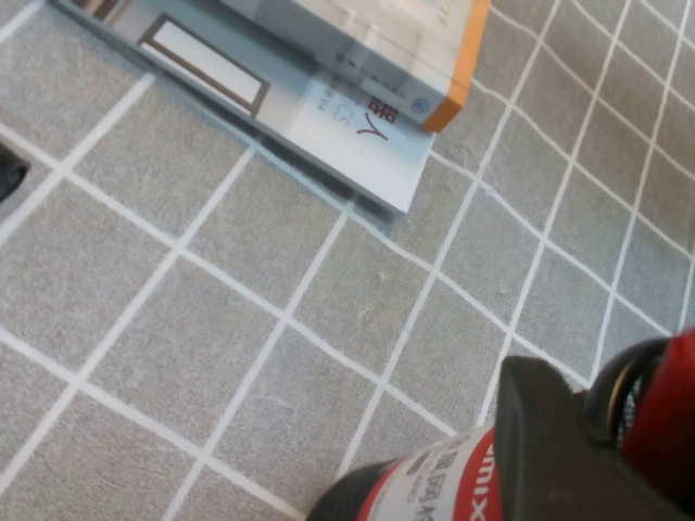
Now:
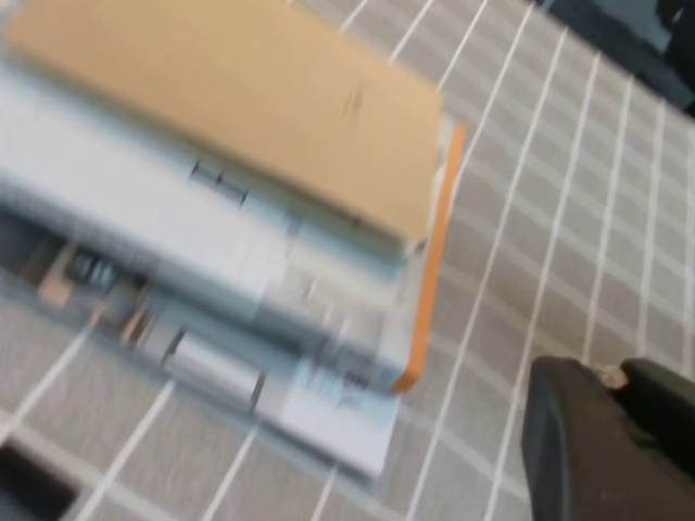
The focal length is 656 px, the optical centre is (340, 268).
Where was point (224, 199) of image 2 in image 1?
out of view
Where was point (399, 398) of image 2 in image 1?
[432, 140]
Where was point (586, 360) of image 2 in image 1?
[656, 138]
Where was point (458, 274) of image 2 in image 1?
[513, 20]
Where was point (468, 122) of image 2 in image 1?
out of view
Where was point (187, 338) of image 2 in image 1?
[169, 27]
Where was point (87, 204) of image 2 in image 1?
out of view
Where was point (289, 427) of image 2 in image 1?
[297, 145]
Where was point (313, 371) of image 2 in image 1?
[328, 93]
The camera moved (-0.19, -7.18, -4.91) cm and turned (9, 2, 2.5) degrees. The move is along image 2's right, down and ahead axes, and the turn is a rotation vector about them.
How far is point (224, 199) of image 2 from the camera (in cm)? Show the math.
In image 1: out of view, so can't triangulate
Depth: about 29.8 cm
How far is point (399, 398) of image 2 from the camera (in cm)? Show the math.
In image 1: (432, 140)
Lens distortion: small
Without the rotation = (432, 140) rotated by (-9, -2, -2.5) degrees = (404, 242)
Shift in y = 242 - 398 = -156 px
Pixels from centre = 242 - 268 = -26 px
Depth = (focal length * move down - pixels from centre * move ahead) / shift = (656 * (-7.18) - (-26) * (-4.91)) / (-156) = (-4710.08 - 127.66) / (-156) = -4837.74 / (-156) = 31.0 cm
